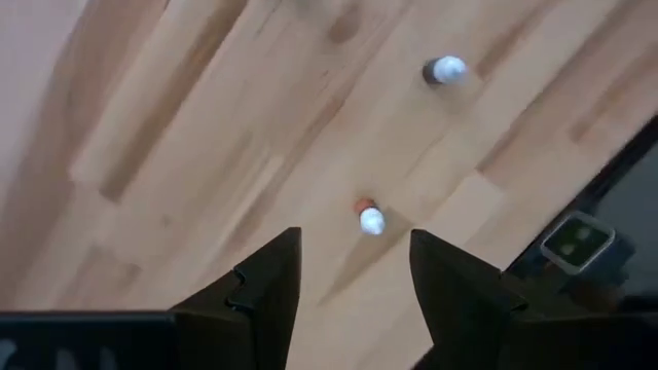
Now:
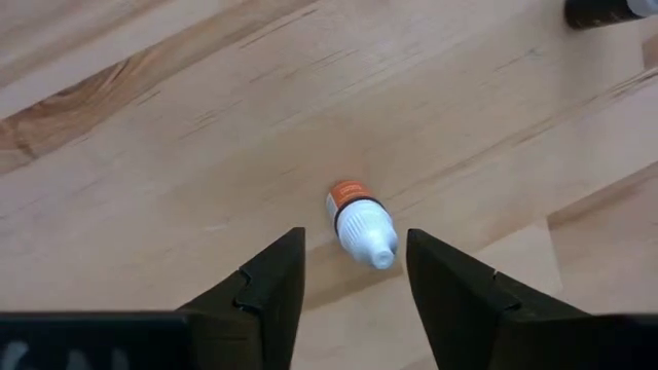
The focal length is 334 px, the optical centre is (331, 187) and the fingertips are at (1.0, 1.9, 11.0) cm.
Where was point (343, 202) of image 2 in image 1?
[361, 209]
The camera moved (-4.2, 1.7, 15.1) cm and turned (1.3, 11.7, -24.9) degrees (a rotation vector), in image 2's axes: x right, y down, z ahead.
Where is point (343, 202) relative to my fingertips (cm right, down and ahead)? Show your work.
Same point in image 1: (361, 209)
Lens distortion: small
Corrected for the turn = (361, 209) rotated by (-1.3, -11.7, 24.9) degrees = (281, 213)
Shift in x = 281 − 343 = -62 px
Pixels from centre = 281 − 331 = -50 px
Depth = (focal length × move right − pixels from centre × move ahead) / shift = (334 × (-4.2) − (-50) × 15.1) / (-62) = (-1402.8 − (-755)) / (-62) = -647.8 / (-62) = 10.4 cm
Right of the camera = (x − centre x) × depth / focal length = (343 − 331) × 10.4 / 334 = 0.4 cm
Down from the camera = (y − centre y) × depth / focal length = (202 − 187) × 10.4 / 334 = 0.5 cm
Offset = (right, down, depth) − fingertips = (0.4, 0.5, 10.4) − (1.0, 1.9, 11.0) = (-0.6, -1.4, -0.6) cm
Between the fingers? maybe
